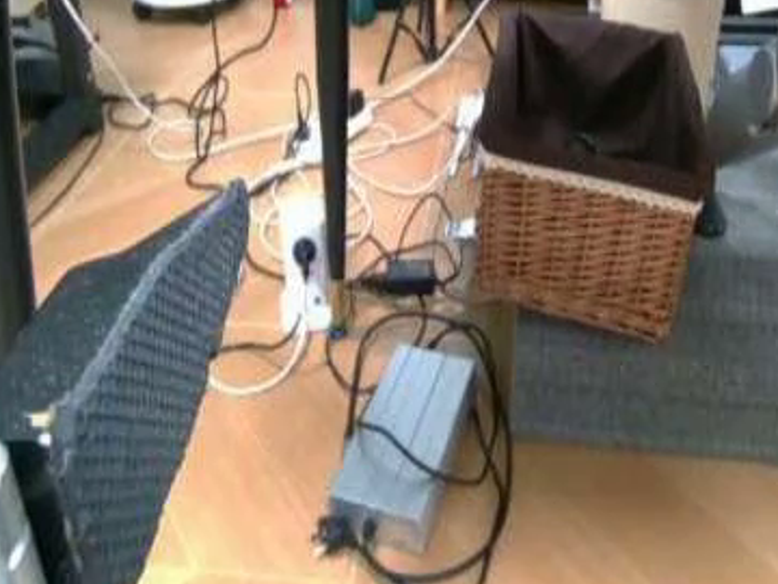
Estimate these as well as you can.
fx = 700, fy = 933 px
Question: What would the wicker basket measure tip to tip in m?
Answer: 0.294 m

